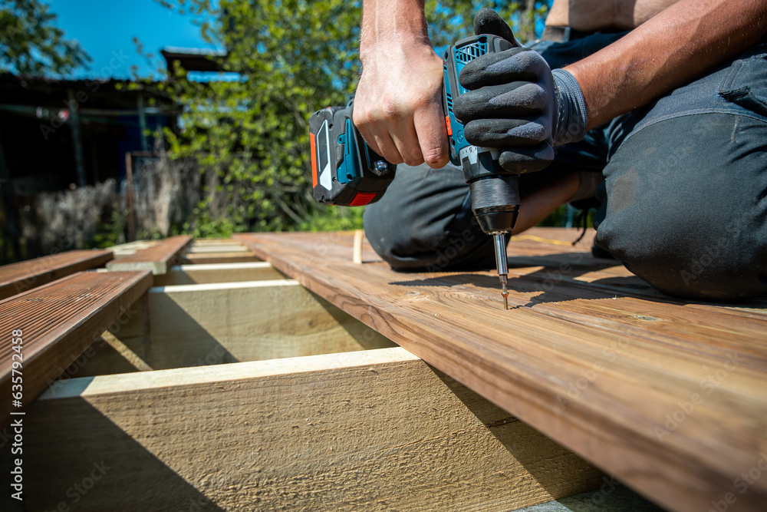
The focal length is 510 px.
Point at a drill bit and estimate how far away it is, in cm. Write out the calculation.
Pixel: (502, 263)
Edge pixels: (498, 231), (506, 308)
Apparent span = √((506 - 498)² + (308 - 231)²) = 77 px
Physical span ≈ 6.5 cm
Distance = focal length · physical span / apparent span = 510 · 6.5 / 77 = 43.1 cm
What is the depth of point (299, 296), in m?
0.657
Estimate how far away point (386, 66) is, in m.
0.465
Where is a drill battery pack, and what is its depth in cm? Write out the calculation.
Pixel: (344, 161)
Edge pixels: (320, 110), (365, 204)
Apparent span = √((365 - 320)² + (204 - 110)²) = 104 px
Physical span ≈ 11.7 cm
Distance = focal length · physical span / apparent span = 510 · 11.7 / 104 = 57.4 cm
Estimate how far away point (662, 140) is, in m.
0.459
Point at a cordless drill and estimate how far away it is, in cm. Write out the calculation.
Pixel: (373, 173)
Edge pixels: (311, 143), (516, 177)
Apparent span = √((516 - 311)² + (177 - 143)²) = 208 px
Physical span ≈ 22.7 cm
Distance = focal length · physical span / apparent span = 510 · 22.7 / 208 = 55.7 cm
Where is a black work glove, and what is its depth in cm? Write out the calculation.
Pixel: (518, 102)
Edge pixels: (475, 18), (553, 159)
Apparent span = √((553 - 475)² + (159 - 18)²) = 161 px
Physical span ≈ 12.8 cm
Distance = focal length · physical span / apparent span = 510 · 12.8 / 161 = 40.5 cm
